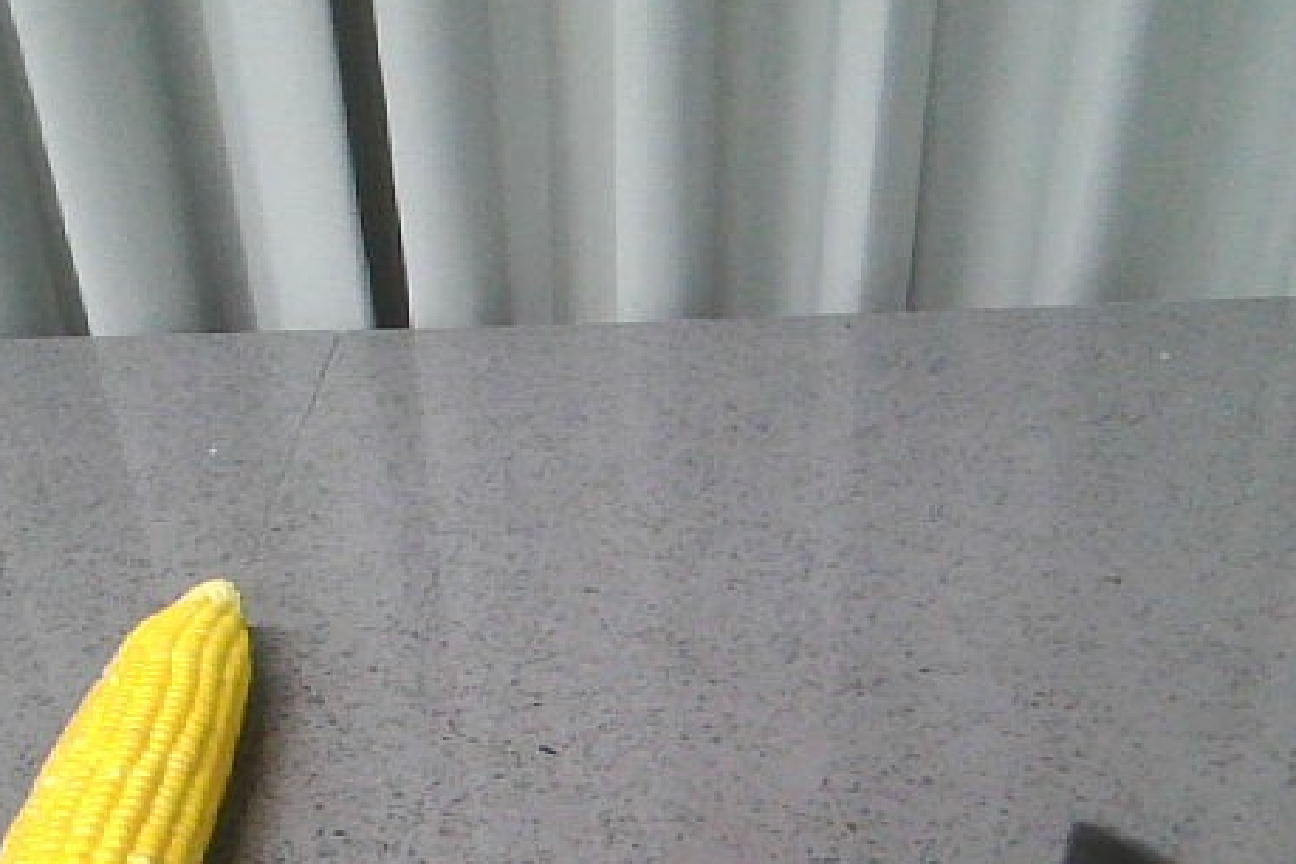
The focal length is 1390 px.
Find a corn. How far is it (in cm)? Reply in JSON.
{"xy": [114, 823], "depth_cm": 35.9}
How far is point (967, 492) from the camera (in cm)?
57.9
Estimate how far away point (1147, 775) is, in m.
0.429
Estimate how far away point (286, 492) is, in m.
0.599
